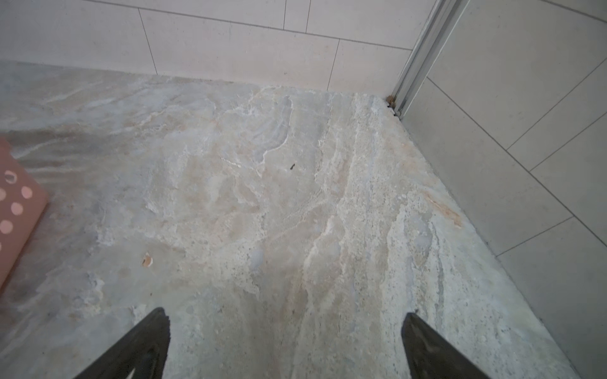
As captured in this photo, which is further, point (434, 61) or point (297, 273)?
point (434, 61)

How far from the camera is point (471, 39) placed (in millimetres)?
312

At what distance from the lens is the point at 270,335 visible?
0.15 metres

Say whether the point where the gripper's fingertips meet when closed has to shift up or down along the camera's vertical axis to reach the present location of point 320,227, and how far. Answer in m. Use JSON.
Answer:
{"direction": "up", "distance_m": 0.022}

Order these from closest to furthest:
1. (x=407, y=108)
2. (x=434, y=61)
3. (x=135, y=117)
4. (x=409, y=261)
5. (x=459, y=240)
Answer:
1. (x=409, y=261)
2. (x=459, y=240)
3. (x=135, y=117)
4. (x=434, y=61)
5. (x=407, y=108)

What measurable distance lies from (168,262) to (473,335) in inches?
9.77

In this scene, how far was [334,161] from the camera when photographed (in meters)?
0.27

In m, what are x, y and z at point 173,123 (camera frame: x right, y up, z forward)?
(-0.157, 0.088, 0.274)

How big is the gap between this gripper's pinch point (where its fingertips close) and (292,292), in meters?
0.08

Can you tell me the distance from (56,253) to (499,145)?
47.1 centimetres

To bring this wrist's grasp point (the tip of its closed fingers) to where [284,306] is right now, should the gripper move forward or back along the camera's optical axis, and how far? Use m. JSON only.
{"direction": "forward", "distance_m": 0.068}

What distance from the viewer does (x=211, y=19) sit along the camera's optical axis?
0.32 meters

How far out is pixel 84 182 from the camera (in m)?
0.20

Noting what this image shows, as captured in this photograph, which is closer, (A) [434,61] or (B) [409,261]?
(B) [409,261]

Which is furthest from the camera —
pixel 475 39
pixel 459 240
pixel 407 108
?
pixel 407 108

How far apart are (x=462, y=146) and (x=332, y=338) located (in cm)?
32.7

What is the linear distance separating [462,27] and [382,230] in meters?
0.34

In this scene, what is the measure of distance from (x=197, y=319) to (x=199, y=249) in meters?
0.05

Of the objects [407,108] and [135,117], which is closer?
[135,117]

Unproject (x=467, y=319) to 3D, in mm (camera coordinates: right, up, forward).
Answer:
(143, -95, 177)

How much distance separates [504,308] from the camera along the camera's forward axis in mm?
188

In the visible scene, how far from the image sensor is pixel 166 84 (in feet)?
1.09

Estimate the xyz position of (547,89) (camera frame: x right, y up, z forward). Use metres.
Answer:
(0.275, 0.110, 0.233)

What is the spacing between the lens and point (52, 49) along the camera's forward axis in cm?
29.9

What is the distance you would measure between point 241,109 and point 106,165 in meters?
0.18

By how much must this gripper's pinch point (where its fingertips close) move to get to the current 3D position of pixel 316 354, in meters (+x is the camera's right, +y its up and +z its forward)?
(0.016, -0.051, 0.053)

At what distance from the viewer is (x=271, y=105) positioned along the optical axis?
336 millimetres
